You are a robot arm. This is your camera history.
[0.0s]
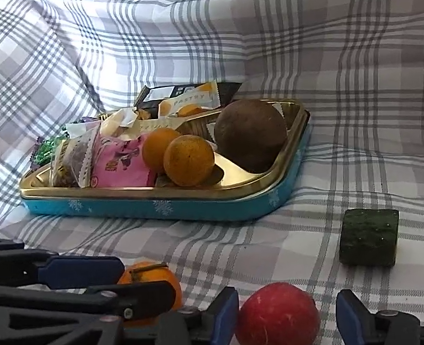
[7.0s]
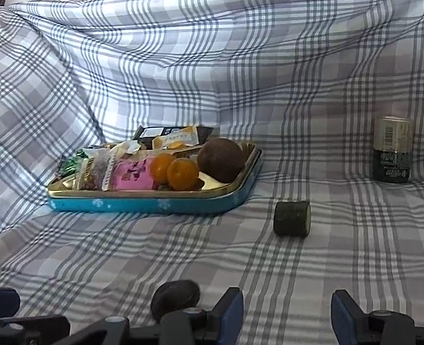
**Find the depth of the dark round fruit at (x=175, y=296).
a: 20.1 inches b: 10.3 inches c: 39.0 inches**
b

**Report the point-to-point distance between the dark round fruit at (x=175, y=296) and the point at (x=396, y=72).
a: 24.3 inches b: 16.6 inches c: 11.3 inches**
b

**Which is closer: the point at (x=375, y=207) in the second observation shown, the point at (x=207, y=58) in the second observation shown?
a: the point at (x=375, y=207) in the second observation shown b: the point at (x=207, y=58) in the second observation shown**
a

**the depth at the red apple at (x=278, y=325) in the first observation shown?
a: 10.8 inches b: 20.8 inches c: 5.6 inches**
c

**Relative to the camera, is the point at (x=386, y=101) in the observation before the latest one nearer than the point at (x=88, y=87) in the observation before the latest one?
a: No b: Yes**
b

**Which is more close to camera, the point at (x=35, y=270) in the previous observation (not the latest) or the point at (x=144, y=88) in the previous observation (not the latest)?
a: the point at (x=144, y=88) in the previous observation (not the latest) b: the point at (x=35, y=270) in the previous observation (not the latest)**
b

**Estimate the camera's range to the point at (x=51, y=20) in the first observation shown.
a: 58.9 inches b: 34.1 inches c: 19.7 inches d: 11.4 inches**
c

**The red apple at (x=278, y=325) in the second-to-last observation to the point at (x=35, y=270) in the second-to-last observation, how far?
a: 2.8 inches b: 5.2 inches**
b

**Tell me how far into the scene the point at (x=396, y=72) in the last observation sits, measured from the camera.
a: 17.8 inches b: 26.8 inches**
a

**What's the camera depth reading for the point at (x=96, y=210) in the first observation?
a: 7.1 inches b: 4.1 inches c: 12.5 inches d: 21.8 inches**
c

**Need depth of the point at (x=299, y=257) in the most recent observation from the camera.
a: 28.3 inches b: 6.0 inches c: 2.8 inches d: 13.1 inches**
d

